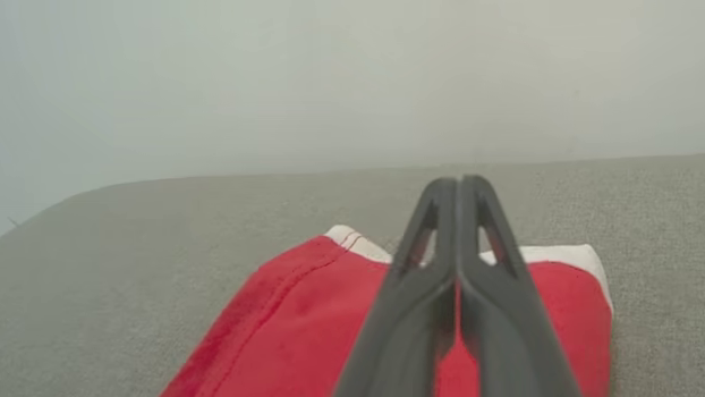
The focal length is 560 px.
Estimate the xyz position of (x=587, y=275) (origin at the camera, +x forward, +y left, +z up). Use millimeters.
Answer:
(221, -99, -33)

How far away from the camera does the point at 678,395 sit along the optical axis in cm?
19.5

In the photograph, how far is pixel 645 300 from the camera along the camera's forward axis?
0.241m

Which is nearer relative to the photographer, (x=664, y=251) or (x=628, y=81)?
(x=664, y=251)

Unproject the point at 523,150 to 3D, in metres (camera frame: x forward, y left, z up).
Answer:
(0.562, -0.178, 0.051)

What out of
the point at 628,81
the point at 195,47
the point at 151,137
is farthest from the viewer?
the point at 151,137

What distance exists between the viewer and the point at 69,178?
97.7cm

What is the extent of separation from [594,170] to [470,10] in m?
0.225

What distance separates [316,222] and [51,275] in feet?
0.784

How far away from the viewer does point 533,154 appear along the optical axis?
0.558 metres

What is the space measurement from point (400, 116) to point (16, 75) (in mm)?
611

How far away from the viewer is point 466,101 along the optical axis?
56.6 centimetres

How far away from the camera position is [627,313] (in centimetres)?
23.8

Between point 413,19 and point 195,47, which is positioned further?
point 195,47

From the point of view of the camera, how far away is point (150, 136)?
829 millimetres

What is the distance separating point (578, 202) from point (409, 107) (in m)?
0.299

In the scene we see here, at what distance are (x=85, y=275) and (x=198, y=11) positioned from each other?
0.330 meters

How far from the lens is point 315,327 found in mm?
241

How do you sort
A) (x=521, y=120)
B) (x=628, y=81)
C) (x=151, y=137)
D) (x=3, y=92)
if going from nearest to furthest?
(x=628, y=81)
(x=521, y=120)
(x=151, y=137)
(x=3, y=92)

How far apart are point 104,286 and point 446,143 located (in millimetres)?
340

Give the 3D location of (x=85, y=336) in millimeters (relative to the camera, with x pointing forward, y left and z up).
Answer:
(402, 169, -89)

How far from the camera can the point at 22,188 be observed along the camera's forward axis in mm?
1063

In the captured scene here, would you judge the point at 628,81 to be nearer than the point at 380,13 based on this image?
Yes
